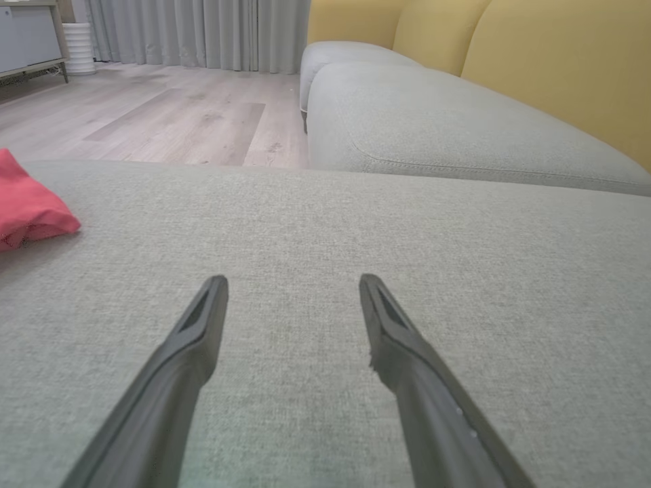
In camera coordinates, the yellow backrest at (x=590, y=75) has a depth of 0.815 metres.
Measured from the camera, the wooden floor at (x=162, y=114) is 1.730 metres away.
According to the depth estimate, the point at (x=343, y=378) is 0.135 metres from the camera.
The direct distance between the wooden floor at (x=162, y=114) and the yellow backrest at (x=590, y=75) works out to 1.775 metres.
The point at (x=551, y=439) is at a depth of 0.126 metres.
